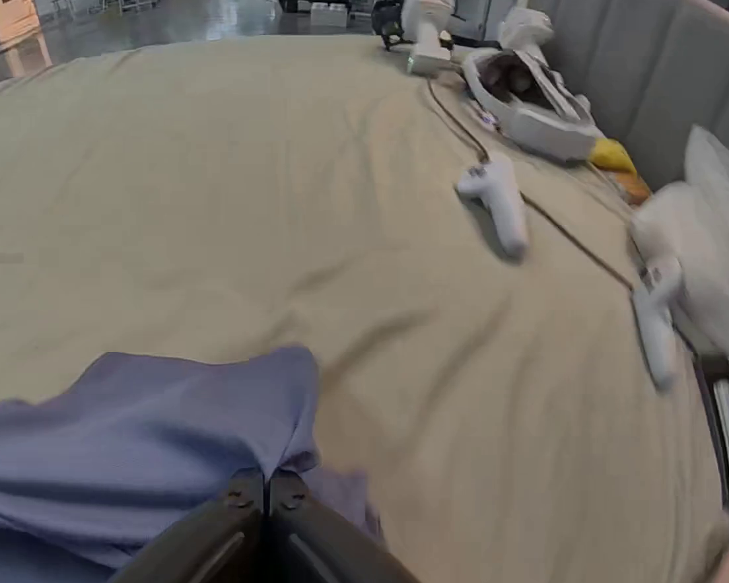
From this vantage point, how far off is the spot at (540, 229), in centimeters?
Roughly 38.8 centimeters.
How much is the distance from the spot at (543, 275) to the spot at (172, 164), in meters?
~0.402 meters
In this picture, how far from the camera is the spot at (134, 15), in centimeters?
The depth is 331.0 centimeters.
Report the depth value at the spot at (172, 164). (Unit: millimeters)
Looks like 362 millimeters.
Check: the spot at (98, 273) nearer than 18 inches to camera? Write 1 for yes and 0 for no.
1
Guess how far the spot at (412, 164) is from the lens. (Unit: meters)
0.421 meters from the camera.
